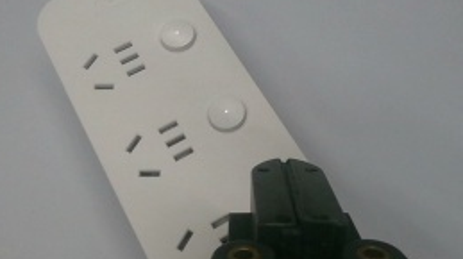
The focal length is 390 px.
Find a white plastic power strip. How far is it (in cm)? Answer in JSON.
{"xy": [179, 118], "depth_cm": 15.0}
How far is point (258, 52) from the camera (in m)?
0.198
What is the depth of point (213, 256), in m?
0.070
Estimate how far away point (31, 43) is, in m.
0.198
